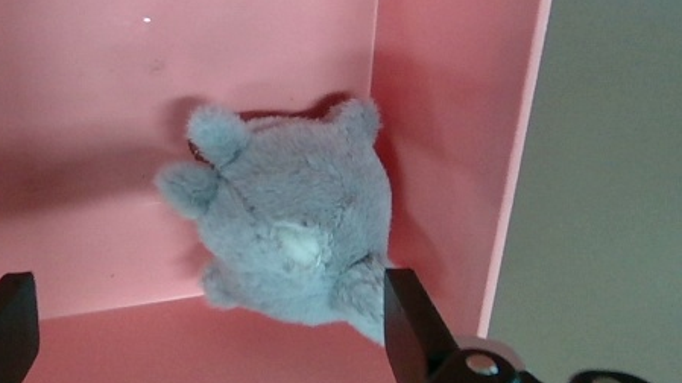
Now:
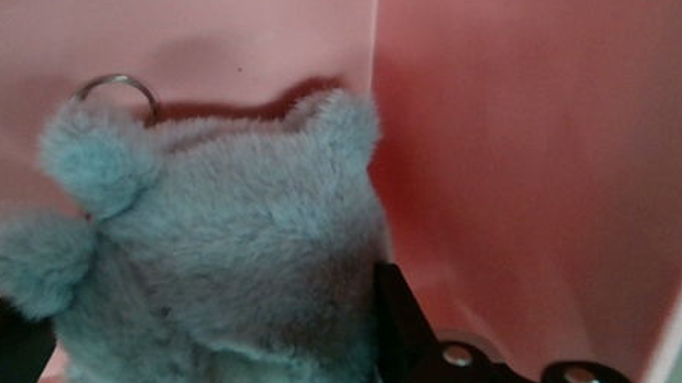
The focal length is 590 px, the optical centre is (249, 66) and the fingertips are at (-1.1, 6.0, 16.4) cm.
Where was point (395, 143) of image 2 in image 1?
[386, 131]
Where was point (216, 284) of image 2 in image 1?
[278, 194]
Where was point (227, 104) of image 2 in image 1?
[286, 109]
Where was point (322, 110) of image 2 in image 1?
[343, 110]
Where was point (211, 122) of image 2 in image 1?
[278, 118]
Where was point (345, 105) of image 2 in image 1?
[356, 107]
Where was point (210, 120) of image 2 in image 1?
[277, 118]
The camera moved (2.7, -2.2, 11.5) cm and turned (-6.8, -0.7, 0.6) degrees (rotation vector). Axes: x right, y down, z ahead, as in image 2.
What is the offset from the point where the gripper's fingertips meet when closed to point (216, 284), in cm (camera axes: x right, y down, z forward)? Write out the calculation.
Match in image 1: (278, 194)
Lens distortion: small
Without the rotation = (278, 194) rotated by (6.8, 0.7, -0.6) degrees = (286, 122)
Parallax in y = 122 − 284 = -162 px
Pixels from centre = 122 − 66 = 56 px
Depth = (focal length × move down − pixels from centre × move ahead) ÷ parallax = (590 × (-2.2) − 56 × 11.5) ÷ (-162) = (-1298 − 644) ÷ (-162) = -1942 ÷ (-162) = 12.0 cm
Right of the camera = (x − centre x) × depth ÷ focal length = (216 − 249) × 12.0 ÷ 590 = -0.7 cm
Down from the camera = (y − centre y) × depth ÷ focal length = (284 − 66) × 12.0 ÷ 590 = 4.4 cm
From the fingertips = (right, down, depth) − fingertips = (-0.7, 4.4, 12.0) − (-1.1, 6.0, 16.4) = (0.4, -1.6, -4.4) cm
If I closed now, would that point be between the fingertips? no
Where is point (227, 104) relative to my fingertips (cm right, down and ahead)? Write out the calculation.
Match in image 1: (286, 109)
Lens distortion: small
Without the rotation = (286, 109) rotated by (6.8, 0.7, -0.6) degrees = (293, 38)
Parallax in x = 293 − 227 = 66 px
Pixels from centre = 293 − 249 = 44 px
Depth = (focal length × move right − pixels from centre × move ahead) ÷ parallax = (590 × 2.7 − 44 × 11.5) ÷ 66 = (1593 − 506) ÷ 66 = 1087 ÷ 66 = 16.5 cm
Right of the camera = (x − centre x) × depth ÷ focal length = (227 − 249) × 16.5 ÷ 590 = -0.6 cm
Down from the camera = (y − centre y) × depth ÷ focal length = (104 − 66) × 16.5 ÷ 590 = 1.1 cm
From the fingertips = (right, down, depth) − fingertips = (-0.6, 1.1, 16.5) − (-1.1, 6.0, 16.4) = (0.5, -4.9, 0.1) cm
If I closed now, would that point be between the fingertips? no
